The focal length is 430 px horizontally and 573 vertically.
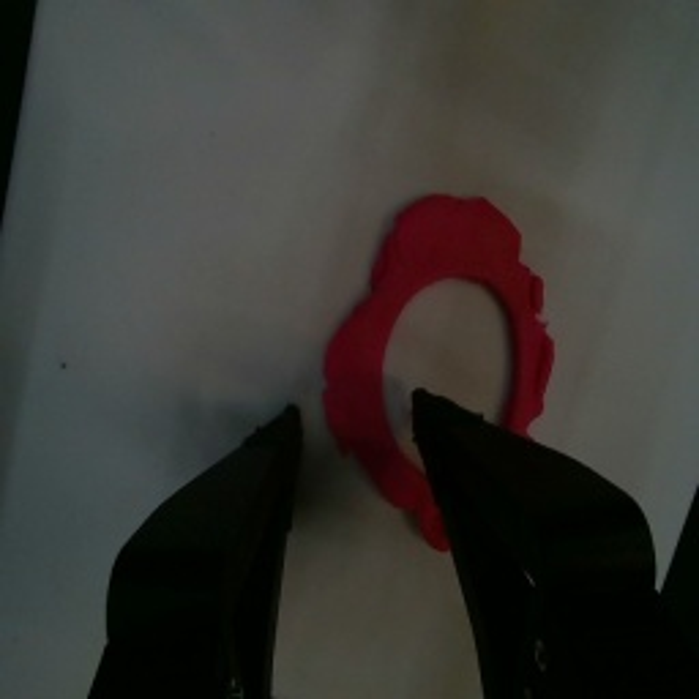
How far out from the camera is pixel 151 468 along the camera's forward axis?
0.451ft

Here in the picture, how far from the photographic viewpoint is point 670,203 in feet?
0.527

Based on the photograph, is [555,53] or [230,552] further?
[555,53]

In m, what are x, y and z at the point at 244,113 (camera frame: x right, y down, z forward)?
(-0.032, -0.054, 0.128)

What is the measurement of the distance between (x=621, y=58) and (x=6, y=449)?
0.735ft

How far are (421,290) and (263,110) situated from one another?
66 mm

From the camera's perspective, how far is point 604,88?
0.486ft

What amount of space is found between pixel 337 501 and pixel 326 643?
43mm

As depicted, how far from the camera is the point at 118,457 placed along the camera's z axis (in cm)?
13.5

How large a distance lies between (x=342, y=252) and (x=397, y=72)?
46mm

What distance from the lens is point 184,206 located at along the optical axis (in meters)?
0.129

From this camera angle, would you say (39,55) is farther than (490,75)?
No

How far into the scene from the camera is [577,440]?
0.163 metres

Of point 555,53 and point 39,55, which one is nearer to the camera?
point 39,55

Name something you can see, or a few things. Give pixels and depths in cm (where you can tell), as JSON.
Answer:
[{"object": "red dough ring", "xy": [364, 356]}, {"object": "white cutting board", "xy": [165, 219], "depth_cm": 12.8}]

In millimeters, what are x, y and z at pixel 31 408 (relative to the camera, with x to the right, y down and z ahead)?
(-97, 13, 129)

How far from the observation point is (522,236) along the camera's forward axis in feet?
0.486

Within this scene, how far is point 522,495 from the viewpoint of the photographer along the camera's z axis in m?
0.081
